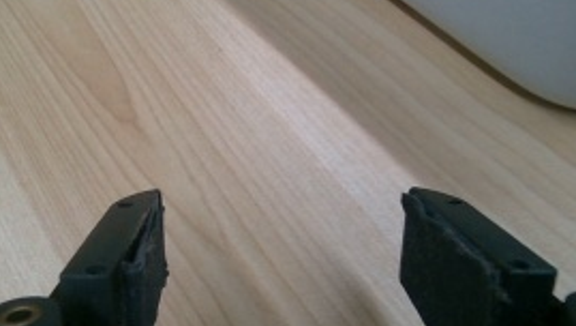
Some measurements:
Is the spot at (529,234) nearer to the point the photo was taken from than the spot at (86,292)? (yes/no)
Answer: no
Please tell me the depth of the spot at (281,194) as seen from the camera. (Unit: mm) Leave out the unit.
Answer: 134
The spot at (86,292) to the spot at (529,234), how far? (Unit: mm) Leave out the unit.
Answer: 116
The spot at (11,52) or the spot at (288,316): which one is nearer the camera?
Answer: spot at (288,316)
Say the depth of the spot at (251,138). (Unit: mm) Leave out the unit.
Answer: 143
For the log: distance between the spot at (251,138) and the spot at (337,262)? (Unit: mm) Leave out the unit.
Answer: 46
How far away from the viewer does the spot at (337,262) sit? (Unit: mm) Leave out the unit.
Answer: 125
